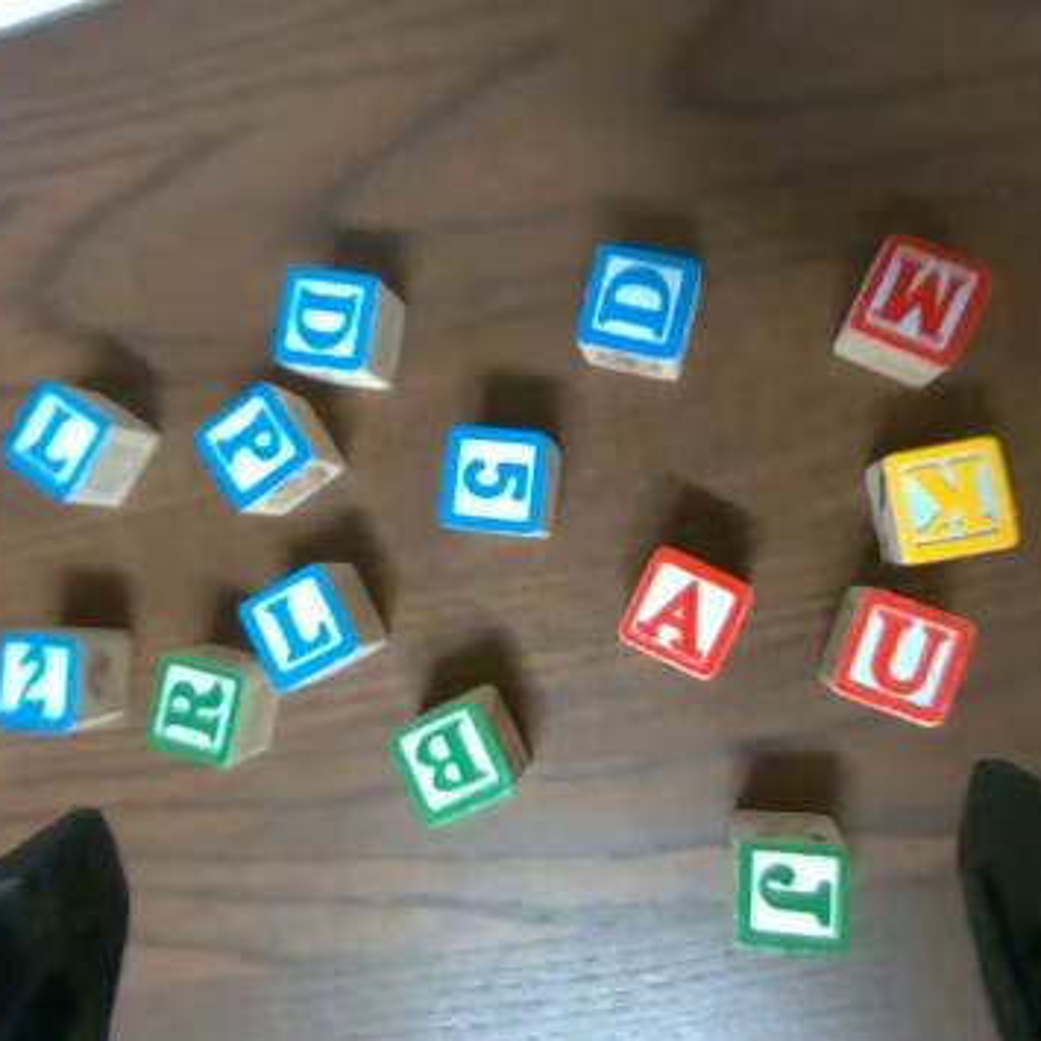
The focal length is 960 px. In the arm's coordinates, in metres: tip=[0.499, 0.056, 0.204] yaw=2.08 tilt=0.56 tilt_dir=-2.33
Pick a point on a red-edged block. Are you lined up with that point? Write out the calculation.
Red-edged block: at (687, 605)
Where the gripper would land: (636, 702)
Error right in the picture: about 0.017 m
Error up in the picture: about 0.030 m
Picture right, in the arm's axes = (cos(yaw), sin(yaw)) = (cos(2.08), sin(2.08)) = (-0.487, 0.873)
Picture up, in the arm's axes = (-sin(yaw), cos(yaw)) = (-0.873, -0.487)
Move = error right * picture right + error up * picture up = 0.017 * (-0.487, 0.873) + 0.030 * (-0.873, -0.487) = (-0.034, 0.000) m
Goal = tip + move = (0.499, 0.056) + (-0.034, 0.000) = (0.465, 0.056) m
Distance to move = sqrt((-0.034)^2 + 0.000^2) = 0.034 m
Lined up (within 0.02 m)? 0.034 >= 0.02, so no
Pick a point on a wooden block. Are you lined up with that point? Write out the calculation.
Wooden block: at (916, 309)
Where the gripper would land: (636, 702)
Error right in the picture: about 0.079 m
Error up in the picture: about 0.111 m
Picture right, in the arm's axes = (cos(yaw), sin(yaw)) = (cos(2.08), sin(2.08)) = (-0.487, 0.873)
Picture up, in the arm's axes = (-sin(yaw), cos(yaw)) = (-0.873, -0.487)
Move = error right * picture right + error up * picture up = 0.079 * (-0.487, 0.873) + 0.111 * (-0.873, -0.487) = (-0.135, 0.015) m
Goal = tip + move = (0.499, 0.056) + (-0.135, 0.015) = (0.364, 0.071) m
Distance to move = sqrt((-0.135)^2 + 0.015^2) = 0.136 m
Lined up (within 0.02 m)? 0.136 >= 0.02, so no
